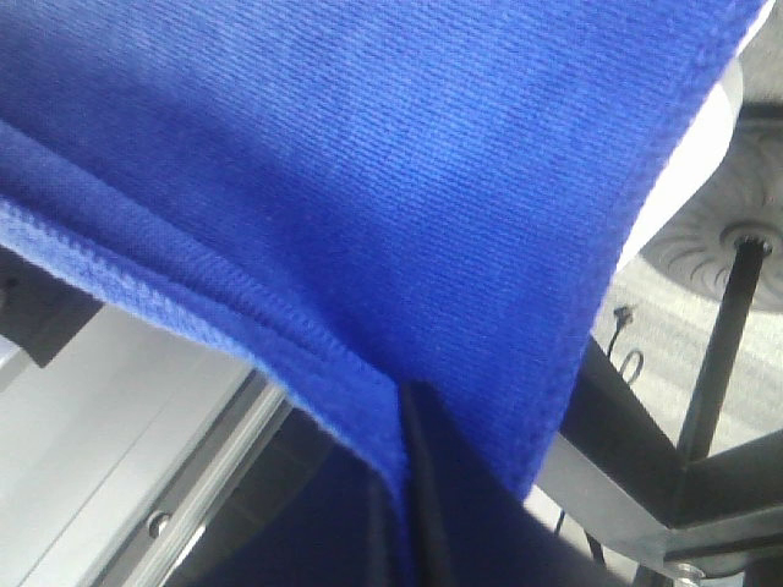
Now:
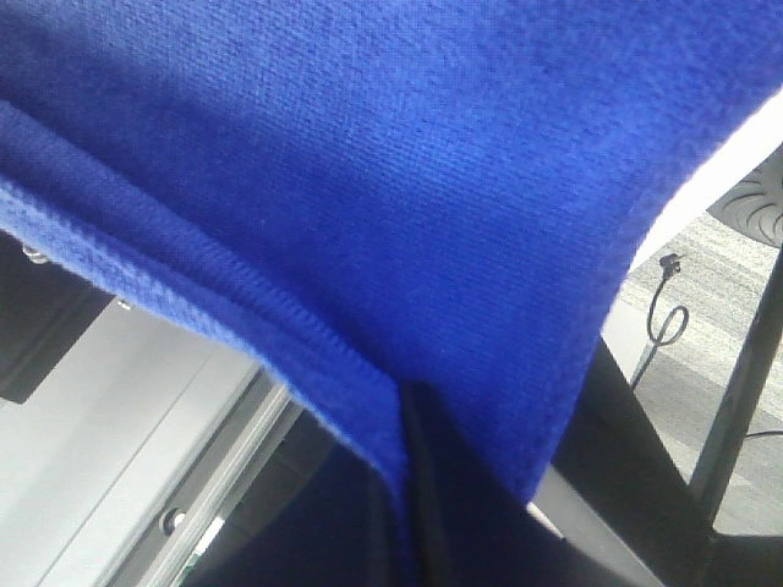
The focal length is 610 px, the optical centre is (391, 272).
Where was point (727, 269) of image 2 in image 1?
[675, 326]
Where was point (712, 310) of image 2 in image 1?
[663, 367]
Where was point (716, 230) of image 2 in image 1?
[663, 288]
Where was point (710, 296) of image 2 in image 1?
[660, 353]
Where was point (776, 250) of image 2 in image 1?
[718, 304]
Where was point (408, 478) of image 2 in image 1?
on the gripper
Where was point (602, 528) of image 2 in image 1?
[597, 477]
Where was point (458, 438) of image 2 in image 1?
on the gripper
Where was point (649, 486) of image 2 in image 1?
[637, 438]
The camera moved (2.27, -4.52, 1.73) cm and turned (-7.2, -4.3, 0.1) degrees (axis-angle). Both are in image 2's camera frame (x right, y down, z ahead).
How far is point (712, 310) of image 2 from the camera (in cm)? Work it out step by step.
Match in image 1: (663, 367)
Lens distortion: small
Without the rotation = (663, 367) rotated by (7.2, 4.3, -0.1) degrees = (716, 291)
Shift in y = 291 - 310 = -19 px
Pixels from centre = 291 - 272 = 19 px
Depth = (focal length * move down - pixels from centre * move ahead) / shift = (610 * (-4.52) - 19 * 1.73) / (-19) = (-2757.2 - 32.87) / (-19) = -2790.07 / (-19) = 146.8 cm
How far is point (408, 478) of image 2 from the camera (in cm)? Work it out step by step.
Match in image 1: it moves with the camera, so can't triangulate
Estimated depth ~ 8.7 cm
